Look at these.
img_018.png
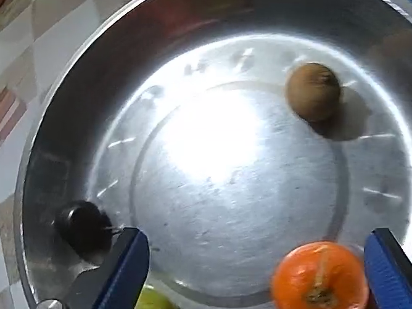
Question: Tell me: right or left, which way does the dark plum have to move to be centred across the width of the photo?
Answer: Right

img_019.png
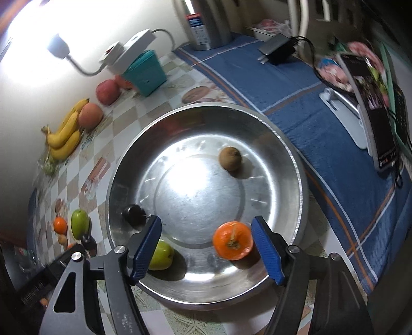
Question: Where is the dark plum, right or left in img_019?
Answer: Left

